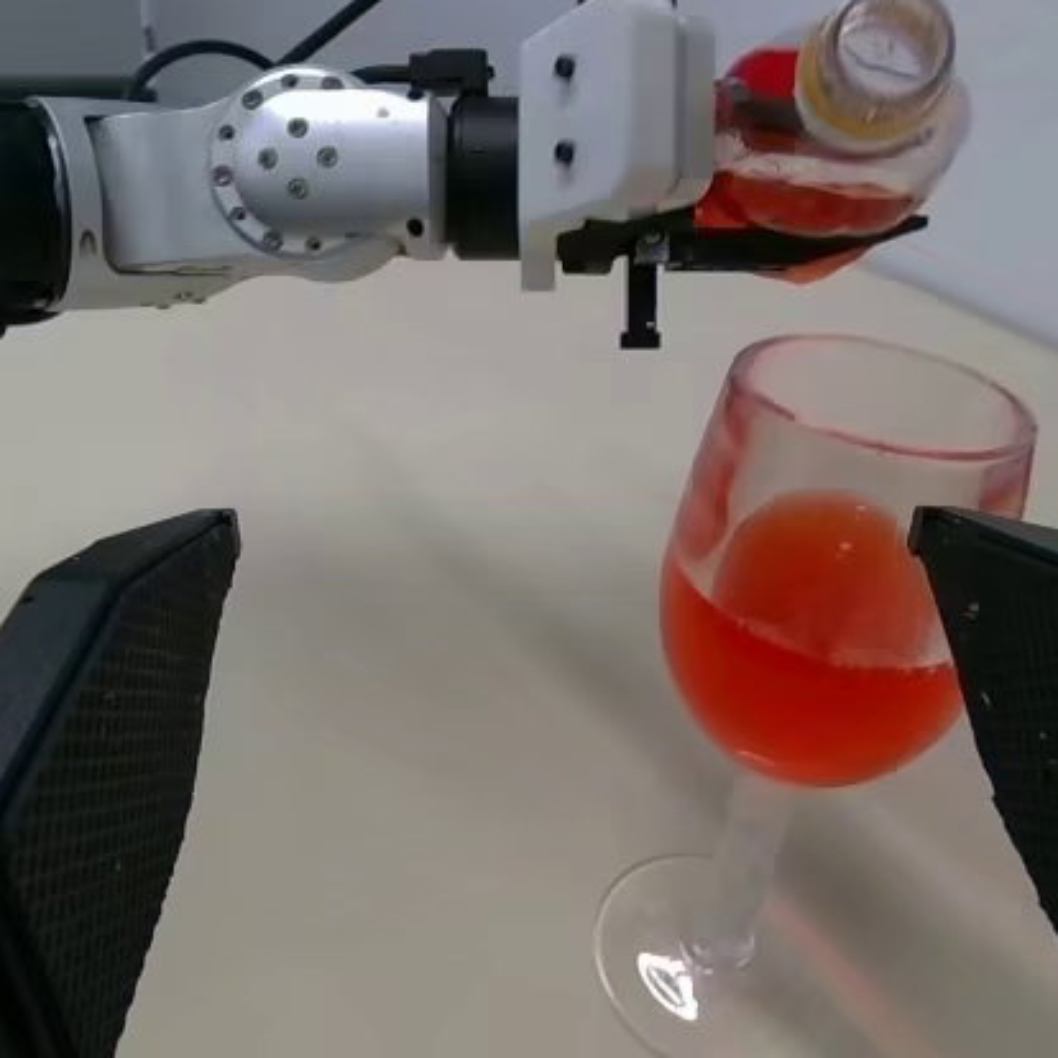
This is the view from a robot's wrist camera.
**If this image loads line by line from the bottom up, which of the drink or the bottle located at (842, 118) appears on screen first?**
the drink

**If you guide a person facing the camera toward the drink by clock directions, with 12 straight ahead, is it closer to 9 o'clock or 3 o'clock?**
9 o'clock

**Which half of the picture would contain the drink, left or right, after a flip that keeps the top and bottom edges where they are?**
left

